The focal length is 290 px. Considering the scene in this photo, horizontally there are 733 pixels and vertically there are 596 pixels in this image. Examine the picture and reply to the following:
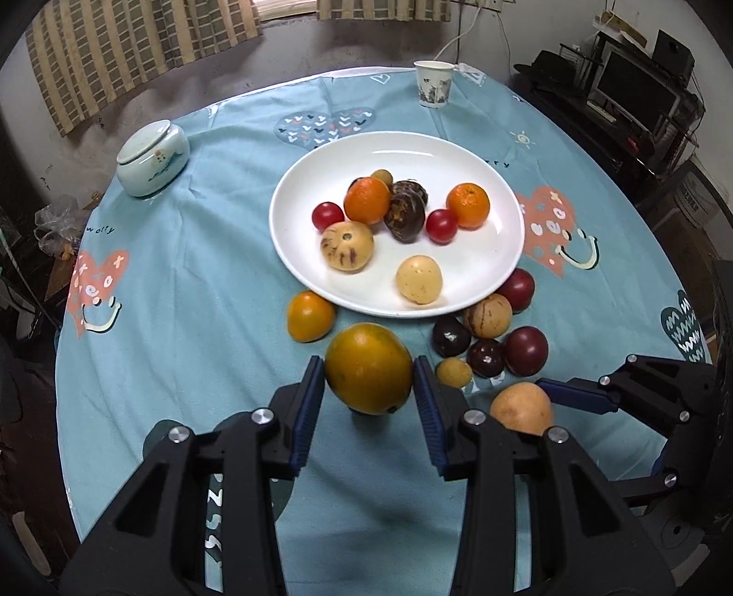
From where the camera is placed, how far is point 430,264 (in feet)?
0.708

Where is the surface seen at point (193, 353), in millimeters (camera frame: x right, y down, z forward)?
(-159, 52, 225)

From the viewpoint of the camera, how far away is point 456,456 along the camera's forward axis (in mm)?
67

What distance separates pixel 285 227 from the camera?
0.262 meters

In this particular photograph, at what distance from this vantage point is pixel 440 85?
379 mm

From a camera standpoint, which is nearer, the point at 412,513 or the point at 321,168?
the point at 412,513

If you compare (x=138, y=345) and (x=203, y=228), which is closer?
(x=138, y=345)

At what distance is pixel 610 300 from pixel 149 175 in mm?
637

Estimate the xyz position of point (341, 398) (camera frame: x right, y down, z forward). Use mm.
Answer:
(-11, 43, 117)

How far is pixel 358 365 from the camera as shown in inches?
4.31

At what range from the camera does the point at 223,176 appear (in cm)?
34.1

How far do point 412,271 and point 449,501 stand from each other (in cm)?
18.1

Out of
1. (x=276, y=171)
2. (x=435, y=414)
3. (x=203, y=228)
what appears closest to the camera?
(x=435, y=414)

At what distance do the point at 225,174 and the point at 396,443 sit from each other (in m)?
0.389

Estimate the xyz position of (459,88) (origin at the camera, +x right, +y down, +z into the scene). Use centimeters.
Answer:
(19.8, -44.2, 46.3)

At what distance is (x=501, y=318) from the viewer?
20.5cm

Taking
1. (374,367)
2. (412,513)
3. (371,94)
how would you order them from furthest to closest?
(371,94)
(412,513)
(374,367)

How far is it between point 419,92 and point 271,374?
19.79 inches

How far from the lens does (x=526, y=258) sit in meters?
0.269

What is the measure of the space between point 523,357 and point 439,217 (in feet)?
0.472

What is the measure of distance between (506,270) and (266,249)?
226 mm

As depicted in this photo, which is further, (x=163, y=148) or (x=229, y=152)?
(x=229, y=152)

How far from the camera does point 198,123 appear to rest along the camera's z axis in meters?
0.432
